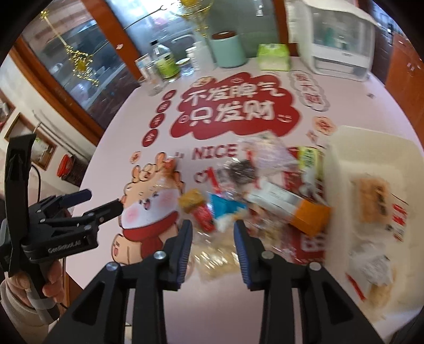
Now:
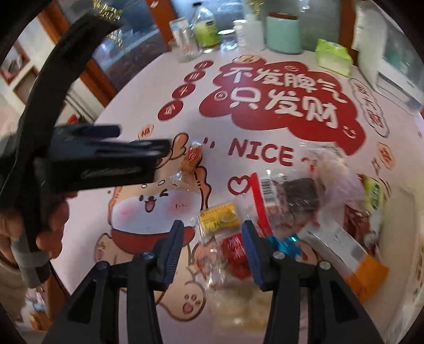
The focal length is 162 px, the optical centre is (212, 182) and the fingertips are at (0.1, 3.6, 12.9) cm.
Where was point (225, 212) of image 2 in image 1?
[193, 193]
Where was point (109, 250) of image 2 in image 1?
[122, 246]
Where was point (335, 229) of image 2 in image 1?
[270, 188]
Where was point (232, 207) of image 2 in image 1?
[197, 190]
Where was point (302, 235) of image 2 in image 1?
[248, 198]
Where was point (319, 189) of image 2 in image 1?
[255, 165]
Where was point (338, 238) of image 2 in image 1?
[274, 193]
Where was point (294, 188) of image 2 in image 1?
[238, 169]
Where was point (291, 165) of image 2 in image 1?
[235, 155]
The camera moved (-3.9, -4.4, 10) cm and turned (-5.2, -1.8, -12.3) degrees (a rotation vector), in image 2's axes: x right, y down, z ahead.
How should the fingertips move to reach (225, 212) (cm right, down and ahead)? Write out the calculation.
Match in image 1: (193, 193)
Lens distortion: small
Corrected for the turn = (193, 193) rotated by (5.2, 1.8, 12.3) degrees = (198, 175)
Parallax in y = 175 - 212 = -37 px
Pixels from centre = 175 - 182 = -7 px
Depth = (focal length × move down - pixels from centre × move ahead) / parallax = (162 × (-4.4) - (-7) × 10) / (-37) = (-712.8 - (-70)) / (-37) = -642.8 / (-37) = 17.4 cm
Right of the camera = (x - centre x) × depth / focal length = (225 - 212) × 17.4 / 162 = 1.4 cm
Down from the camera = (y - centre y) × depth / focal length = (212 - 182) × 17.4 / 162 = 3.2 cm
Offset = (right, down, depth) - fingertips = (1.4, 3.2, 17.4) - (0.1, 3.6, 12.9) = (1.3, -0.4, 4.5) cm
If I closed now, would that point be between the fingertips? no
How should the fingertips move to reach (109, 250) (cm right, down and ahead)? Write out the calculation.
Match in image 1: (122, 246)
Lens distortion: too large to triangulate
Depth ≈ 20.6 cm
Right of the camera ≈ -16.7 cm
Down from the camera ≈ 11.1 cm
Offset = (right, down, depth) - fingertips = (-16.7, 11.1, 20.6) - (0.1, 3.6, 12.9) = (-16.8, 7.5, 7.7) cm
If I closed now, would that point be between the fingertips? no
